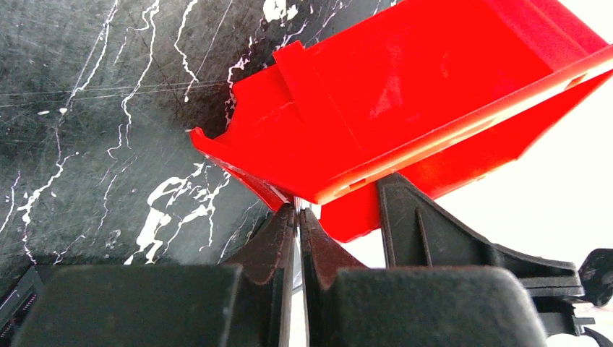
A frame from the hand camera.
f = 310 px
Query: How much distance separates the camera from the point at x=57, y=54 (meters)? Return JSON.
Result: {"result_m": 0.095}
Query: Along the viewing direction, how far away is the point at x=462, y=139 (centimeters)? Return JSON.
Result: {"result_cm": 11.8}
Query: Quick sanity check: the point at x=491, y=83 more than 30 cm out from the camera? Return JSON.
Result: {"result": false}
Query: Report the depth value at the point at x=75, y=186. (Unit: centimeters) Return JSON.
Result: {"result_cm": 12.5}
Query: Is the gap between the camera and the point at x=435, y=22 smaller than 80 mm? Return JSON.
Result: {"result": false}
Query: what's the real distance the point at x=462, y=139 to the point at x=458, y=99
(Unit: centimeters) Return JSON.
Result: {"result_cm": 1.5}
